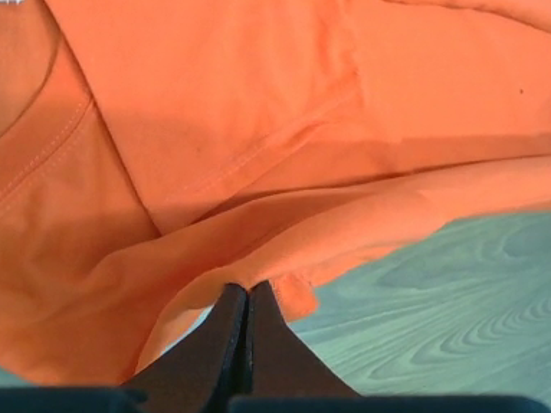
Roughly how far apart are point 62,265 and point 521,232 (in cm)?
40.3

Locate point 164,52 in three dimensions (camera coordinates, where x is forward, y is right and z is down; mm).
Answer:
(260, -51, -71)

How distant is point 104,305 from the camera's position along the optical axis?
9.92 inches

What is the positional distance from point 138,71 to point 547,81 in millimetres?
392

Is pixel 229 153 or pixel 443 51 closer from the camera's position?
pixel 229 153

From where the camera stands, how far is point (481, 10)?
1.404ft

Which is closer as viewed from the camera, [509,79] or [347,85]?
[347,85]

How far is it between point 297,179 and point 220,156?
5.4 centimetres

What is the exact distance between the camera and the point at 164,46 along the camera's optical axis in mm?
260

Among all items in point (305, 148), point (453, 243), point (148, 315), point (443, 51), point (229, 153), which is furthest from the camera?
point (453, 243)

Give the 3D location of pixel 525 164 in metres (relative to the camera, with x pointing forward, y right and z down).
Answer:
(0.442, 0.197, -0.033)

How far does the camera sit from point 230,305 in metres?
0.120

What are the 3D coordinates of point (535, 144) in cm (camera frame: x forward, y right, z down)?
(49.1, 22.7, -5.4)

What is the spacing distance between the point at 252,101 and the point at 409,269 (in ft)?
0.604

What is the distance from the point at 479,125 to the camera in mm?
436

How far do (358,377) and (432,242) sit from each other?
11.4cm

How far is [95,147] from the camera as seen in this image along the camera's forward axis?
0.246 metres

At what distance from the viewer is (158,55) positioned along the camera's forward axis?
0.259 m

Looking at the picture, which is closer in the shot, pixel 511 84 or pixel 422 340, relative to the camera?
pixel 422 340

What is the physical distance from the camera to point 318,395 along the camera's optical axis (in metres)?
0.076

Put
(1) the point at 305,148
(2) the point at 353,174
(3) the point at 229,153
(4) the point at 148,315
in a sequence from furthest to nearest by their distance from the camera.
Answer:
1. (2) the point at 353,174
2. (1) the point at 305,148
3. (3) the point at 229,153
4. (4) the point at 148,315

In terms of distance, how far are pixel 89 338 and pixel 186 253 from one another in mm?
58

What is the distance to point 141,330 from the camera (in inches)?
10.14
